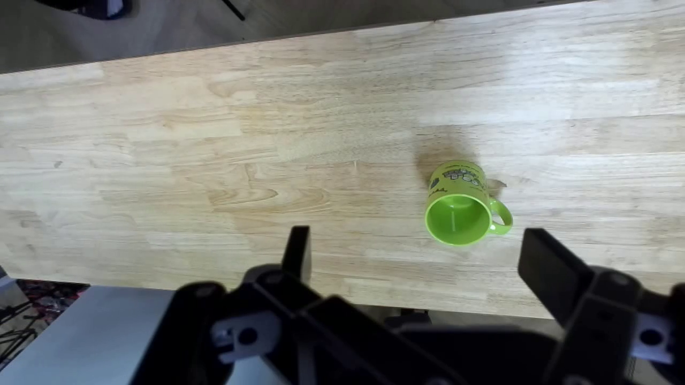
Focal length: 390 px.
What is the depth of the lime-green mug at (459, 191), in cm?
56.4
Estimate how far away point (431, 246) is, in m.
0.67
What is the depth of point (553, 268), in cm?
13.5
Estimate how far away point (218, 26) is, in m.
1.48
